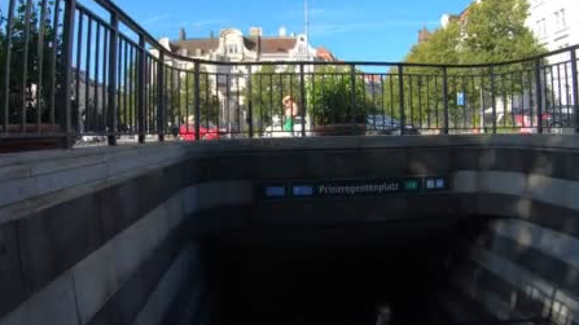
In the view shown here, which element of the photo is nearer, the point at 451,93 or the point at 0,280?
the point at 0,280

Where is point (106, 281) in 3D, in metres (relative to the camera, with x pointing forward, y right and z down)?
(2.76, -1.10, 0.71)

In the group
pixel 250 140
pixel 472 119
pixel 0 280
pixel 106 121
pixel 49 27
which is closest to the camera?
pixel 0 280

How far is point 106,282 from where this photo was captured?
9.04 feet

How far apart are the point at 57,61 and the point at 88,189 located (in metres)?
1.40

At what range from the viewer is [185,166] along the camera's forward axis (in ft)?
18.2

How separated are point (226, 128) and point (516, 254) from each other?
4666mm

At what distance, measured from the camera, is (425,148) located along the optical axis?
7083 millimetres

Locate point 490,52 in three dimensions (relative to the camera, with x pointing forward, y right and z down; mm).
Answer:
(32190, 14246, -7835)

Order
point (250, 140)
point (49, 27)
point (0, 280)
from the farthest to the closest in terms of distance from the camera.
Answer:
point (250, 140) → point (49, 27) → point (0, 280)

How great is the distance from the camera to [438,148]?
7129mm

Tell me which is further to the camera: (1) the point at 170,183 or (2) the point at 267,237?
(2) the point at 267,237

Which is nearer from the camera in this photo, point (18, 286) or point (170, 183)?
point (18, 286)

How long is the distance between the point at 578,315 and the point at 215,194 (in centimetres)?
449

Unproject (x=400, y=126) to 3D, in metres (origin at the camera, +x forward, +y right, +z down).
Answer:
(7.79, 1.90, -0.63)

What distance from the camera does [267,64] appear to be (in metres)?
7.55

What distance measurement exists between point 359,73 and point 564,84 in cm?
316

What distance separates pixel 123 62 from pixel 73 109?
1038mm

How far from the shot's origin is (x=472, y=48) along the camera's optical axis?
33.2 m

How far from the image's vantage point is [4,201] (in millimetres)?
1881

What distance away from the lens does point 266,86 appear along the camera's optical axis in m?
8.18

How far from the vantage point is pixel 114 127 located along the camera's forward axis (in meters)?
4.07

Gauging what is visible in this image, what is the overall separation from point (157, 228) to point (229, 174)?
8.42 ft
